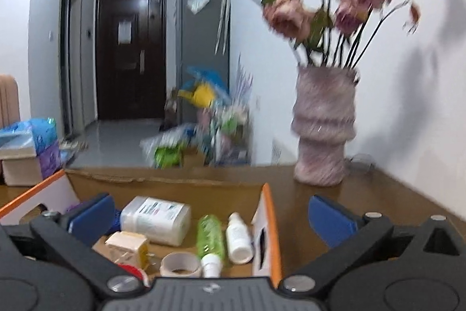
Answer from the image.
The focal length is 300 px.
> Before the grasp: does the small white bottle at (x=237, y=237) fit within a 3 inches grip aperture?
Yes.
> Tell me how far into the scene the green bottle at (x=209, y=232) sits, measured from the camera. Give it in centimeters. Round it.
36 centimeters.
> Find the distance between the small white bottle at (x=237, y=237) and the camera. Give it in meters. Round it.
0.35 meters.
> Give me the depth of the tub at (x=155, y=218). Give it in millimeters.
367 millimeters.
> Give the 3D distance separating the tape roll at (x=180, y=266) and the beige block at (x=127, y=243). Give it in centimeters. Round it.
6 centimeters.
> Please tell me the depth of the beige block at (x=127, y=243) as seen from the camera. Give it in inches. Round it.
12 inches.
